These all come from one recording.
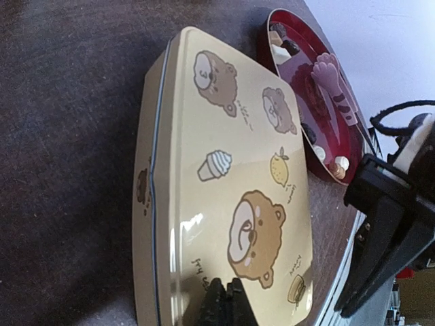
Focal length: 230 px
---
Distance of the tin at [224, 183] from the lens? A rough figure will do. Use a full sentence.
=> The tin at [224, 183] sits 11 cm from the camera.
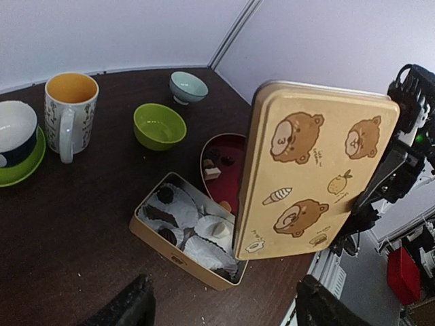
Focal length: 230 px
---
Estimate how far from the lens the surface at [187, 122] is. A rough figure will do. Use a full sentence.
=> The surface at [187, 122] sits 57 cm from the camera.
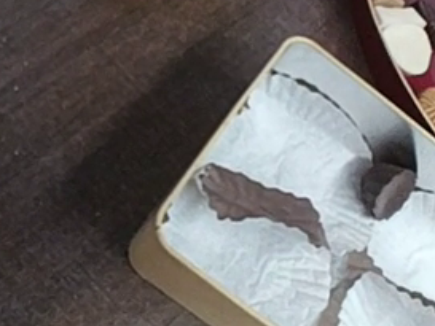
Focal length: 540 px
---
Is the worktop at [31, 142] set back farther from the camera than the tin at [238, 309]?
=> Yep.
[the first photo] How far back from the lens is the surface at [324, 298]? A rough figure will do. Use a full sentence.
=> The range from the camera to the surface at [324, 298] is 26 cm.
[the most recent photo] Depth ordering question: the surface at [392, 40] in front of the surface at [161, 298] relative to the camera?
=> Nope.
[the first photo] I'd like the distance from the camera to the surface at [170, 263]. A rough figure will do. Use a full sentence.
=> Relative to the camera, the surface at [170, 263] sits at a depth of 9 cm.
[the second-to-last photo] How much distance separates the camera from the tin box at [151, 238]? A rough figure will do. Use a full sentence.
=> The depth of the tin box at [151, 238] is 31 cm.
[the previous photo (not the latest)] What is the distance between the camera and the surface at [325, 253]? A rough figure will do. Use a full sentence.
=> Relative to the camera, the surface at [325, 253] sits at a depth of 54 cm.
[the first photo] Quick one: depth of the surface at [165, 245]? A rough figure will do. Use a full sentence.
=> From where the picture was taken, the surface at [165, 245] is about 9 cm away.
